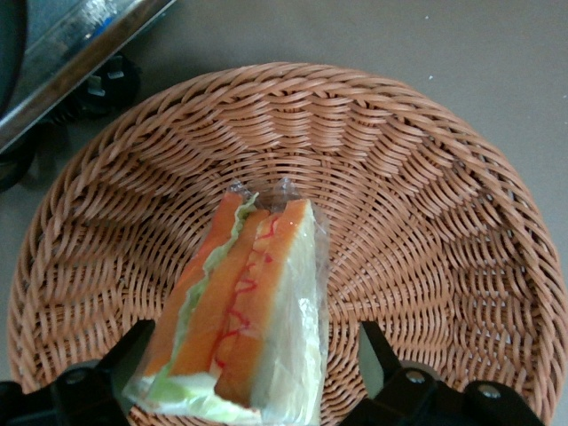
### Where's the sandwich at (240, 311) relative to you, gripper frame, all three ways? No need to be exact.
0 cm to the left, 3 cm up, 4 cm back

